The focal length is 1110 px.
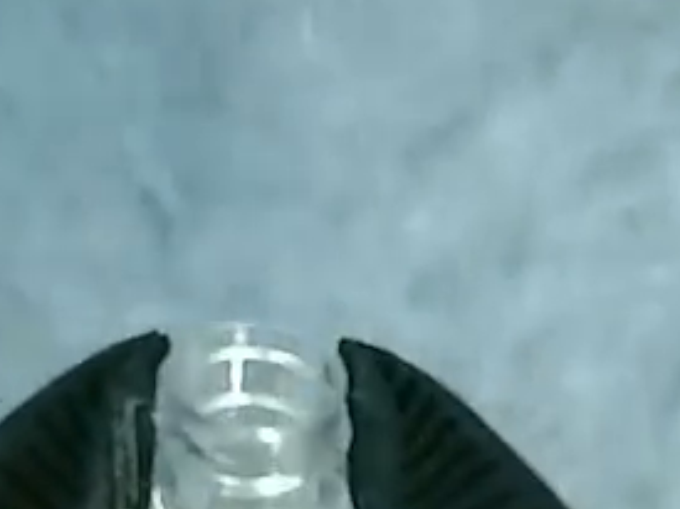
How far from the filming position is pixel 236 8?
129 mm

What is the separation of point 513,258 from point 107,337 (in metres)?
0.054

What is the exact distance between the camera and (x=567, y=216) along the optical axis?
141mm

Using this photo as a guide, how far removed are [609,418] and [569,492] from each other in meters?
0.013

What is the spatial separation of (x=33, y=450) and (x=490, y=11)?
0.070 m

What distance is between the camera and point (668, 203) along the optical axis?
0.140 m

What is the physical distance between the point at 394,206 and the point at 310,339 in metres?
0.022

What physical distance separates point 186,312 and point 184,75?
1.28 inches

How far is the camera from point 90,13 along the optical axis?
0.129 meters

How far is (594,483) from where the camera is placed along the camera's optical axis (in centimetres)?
16.0

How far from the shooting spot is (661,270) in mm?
144

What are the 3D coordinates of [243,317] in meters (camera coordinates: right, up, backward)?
(-0.013, -0.008, -0.147)

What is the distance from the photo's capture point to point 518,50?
13.2cm

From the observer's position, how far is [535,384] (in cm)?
15.2

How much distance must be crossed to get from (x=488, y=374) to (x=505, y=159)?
31 millimetres

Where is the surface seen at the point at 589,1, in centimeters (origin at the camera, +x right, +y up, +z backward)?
(2.9, 3.0, -12.9)

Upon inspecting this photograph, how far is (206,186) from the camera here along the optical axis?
5.47 inches

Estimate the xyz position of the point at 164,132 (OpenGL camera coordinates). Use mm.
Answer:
(-22, 15, -136)
